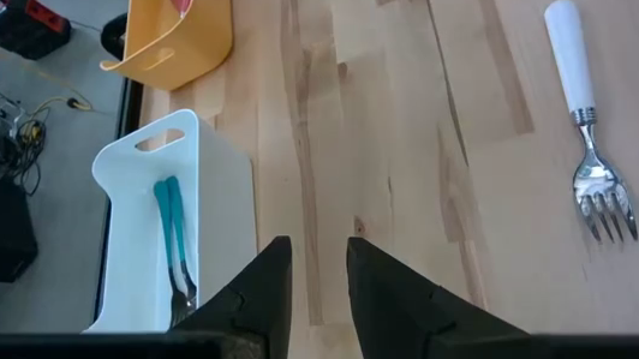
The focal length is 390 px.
1. Which direction, left or right, would you tug the white handle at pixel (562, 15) to get it nearer the middle of the image?
Left.
2. Is the white handle closer to the right or left edge of the photo?
Right.
